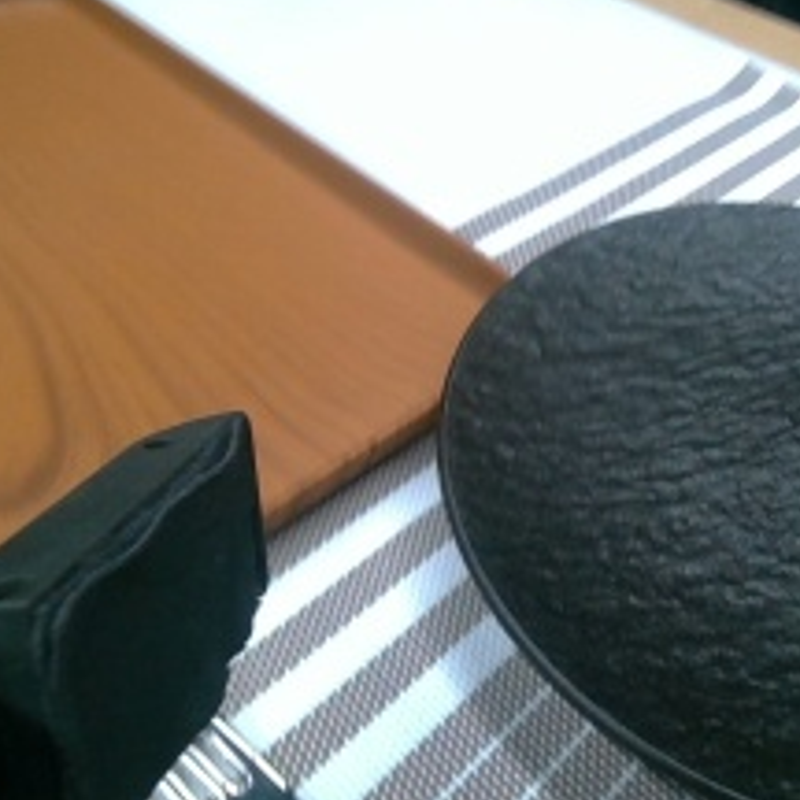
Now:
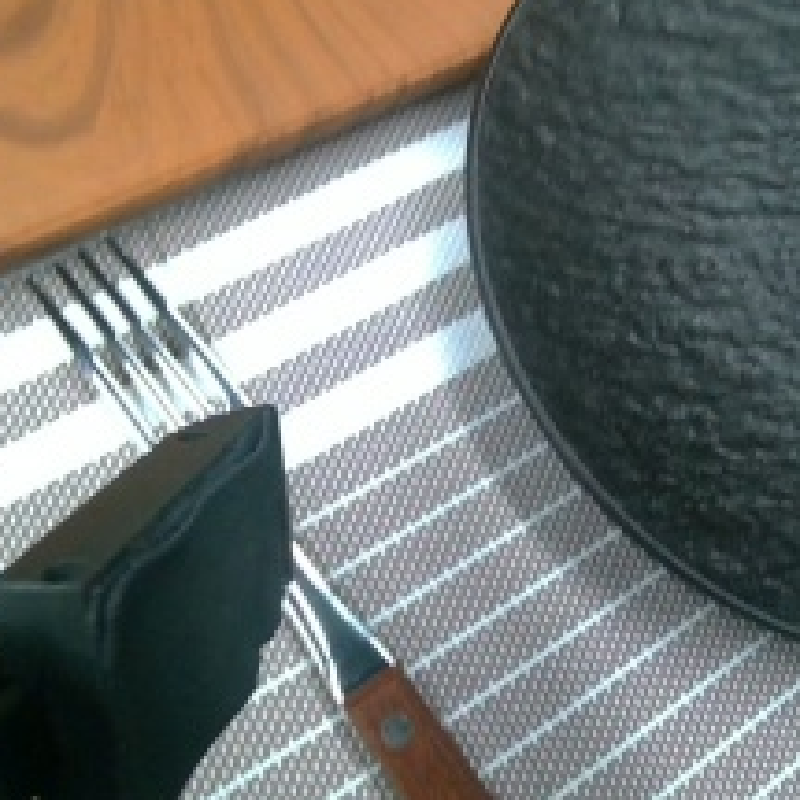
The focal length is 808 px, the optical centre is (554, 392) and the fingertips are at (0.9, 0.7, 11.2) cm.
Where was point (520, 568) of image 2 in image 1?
out of view
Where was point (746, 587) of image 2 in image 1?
out of view
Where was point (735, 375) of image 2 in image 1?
[741, 611]
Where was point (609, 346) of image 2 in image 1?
[614, 612]
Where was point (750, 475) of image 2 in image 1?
[791, 700]
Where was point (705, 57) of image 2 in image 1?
[620, 364]
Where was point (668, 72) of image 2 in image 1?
[594, 381]
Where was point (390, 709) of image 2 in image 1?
out of view
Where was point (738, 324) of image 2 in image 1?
[727, 565]
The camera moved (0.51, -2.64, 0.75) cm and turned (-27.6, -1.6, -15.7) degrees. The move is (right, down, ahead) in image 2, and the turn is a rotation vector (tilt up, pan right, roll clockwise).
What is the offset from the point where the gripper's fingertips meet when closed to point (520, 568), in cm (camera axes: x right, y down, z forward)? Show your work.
In image 1: out of view, so can't triangulate
Estimated depth ≈ 17.7 cm
Right of the camera = (x - centre x) · depth / focal length = (520 - 554) · 17.7 / 808 = -0.7 cm
Down from the camera = (y - centre y) · depth / focal length = (568 - 392) · 17.7 / 808 = 3.9 cm
Offset = (right, down, depth) - fingertips = (-0.7, 3.9, 17.7) - (0.9, 0.7, 11.2) = (-1.6, 3.2, 6.5) cm
Between the fingers? no
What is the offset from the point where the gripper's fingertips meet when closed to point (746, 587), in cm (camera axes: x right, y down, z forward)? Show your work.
In image 1: out of view, so can't triangulate
Estimated depth ≈ 16.3 cm
Right of the camera = (x - centre x) · depth / focal length = (746 - 554) · 16.3 / 808 = 3.9 cm
Down from the camera = (y - centre y) · depth / focal length = (587 - 392) · 16.3 / 808 = 3.9 cm
Offset = (right, down, depth) - fingertips = (3.9, 3.9, 16.3) - (0.9, 0.7, 11.2) = (3.0, 3.2, 5.1) cm
Between the fingers? no
